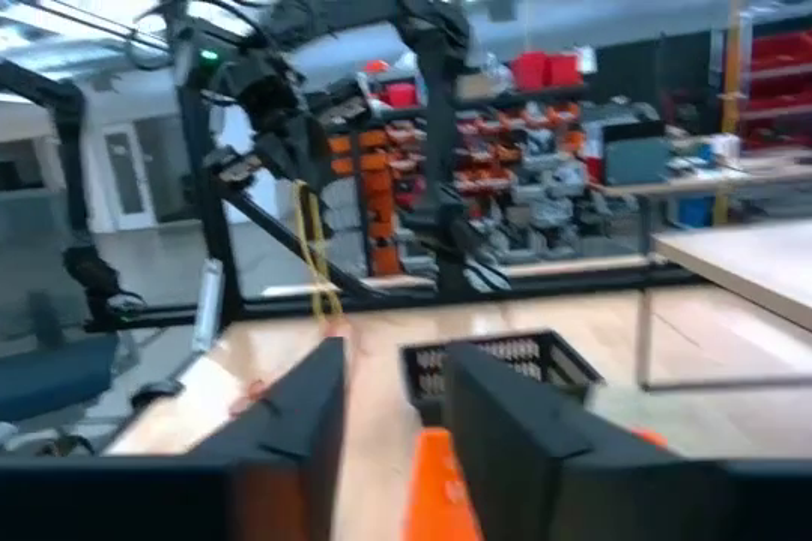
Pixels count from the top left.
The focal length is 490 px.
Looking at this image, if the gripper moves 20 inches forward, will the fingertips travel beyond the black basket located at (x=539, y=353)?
yep
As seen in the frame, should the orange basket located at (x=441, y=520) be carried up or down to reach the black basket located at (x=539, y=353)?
up
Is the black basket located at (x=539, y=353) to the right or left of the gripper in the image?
right
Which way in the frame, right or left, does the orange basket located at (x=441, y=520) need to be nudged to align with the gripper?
left
